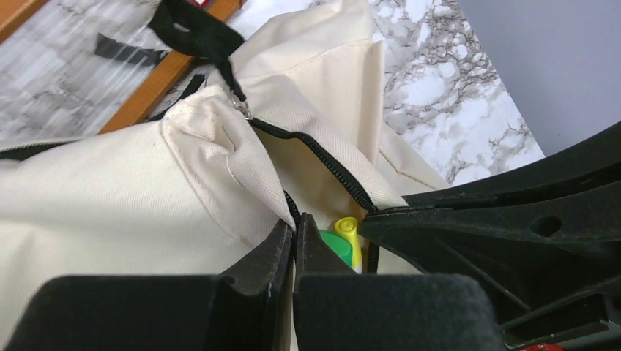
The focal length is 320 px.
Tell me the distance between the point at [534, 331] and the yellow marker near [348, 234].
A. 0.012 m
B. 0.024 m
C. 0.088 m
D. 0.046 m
C
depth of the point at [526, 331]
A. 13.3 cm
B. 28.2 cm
A
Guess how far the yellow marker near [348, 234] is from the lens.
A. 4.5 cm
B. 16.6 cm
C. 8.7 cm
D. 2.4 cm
B
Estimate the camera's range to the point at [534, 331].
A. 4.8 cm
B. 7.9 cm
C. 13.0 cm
C
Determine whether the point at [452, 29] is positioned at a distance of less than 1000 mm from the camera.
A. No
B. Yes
B
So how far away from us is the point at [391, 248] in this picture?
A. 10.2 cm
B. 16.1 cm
B
